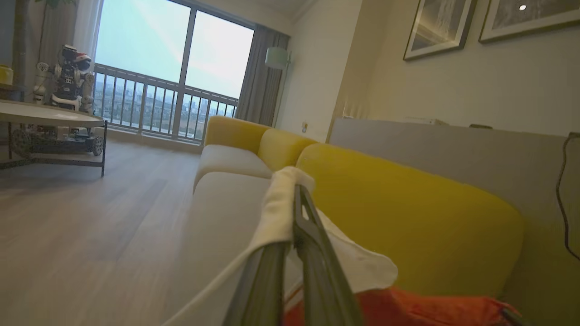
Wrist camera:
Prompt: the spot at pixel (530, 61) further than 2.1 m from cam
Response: Nope.

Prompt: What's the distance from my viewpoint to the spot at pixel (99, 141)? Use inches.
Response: I'd estimate 87.2 in.

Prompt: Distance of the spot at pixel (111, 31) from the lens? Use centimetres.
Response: Somewhere near 283.3 cm.

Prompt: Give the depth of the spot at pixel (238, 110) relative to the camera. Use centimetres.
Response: About 340.3 cm.

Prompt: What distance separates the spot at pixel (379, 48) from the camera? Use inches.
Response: It's 69.9 in away.

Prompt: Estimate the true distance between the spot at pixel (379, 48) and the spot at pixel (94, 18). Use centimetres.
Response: My estimate is 345.3 cm.

